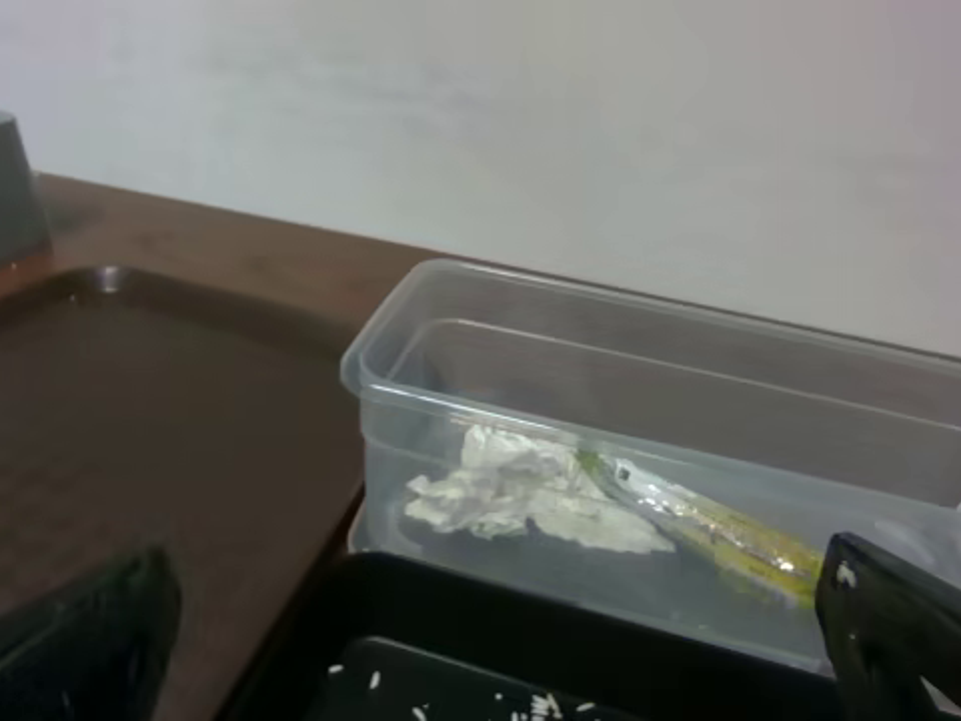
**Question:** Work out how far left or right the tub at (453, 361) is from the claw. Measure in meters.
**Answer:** Roughly 0.019m left.

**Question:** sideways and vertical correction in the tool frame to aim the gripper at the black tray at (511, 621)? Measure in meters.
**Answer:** Move 0.010m right and 0.127m down.

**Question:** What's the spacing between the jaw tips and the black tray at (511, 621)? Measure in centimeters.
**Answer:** It measures 17.2cm.

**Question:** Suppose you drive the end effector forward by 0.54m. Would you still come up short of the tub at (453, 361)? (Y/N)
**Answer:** N

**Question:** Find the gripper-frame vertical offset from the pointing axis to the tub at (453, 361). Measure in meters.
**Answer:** Go 0.079m down.

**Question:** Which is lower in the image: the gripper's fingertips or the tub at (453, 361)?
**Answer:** The gripper's fingertips are lower in the image.

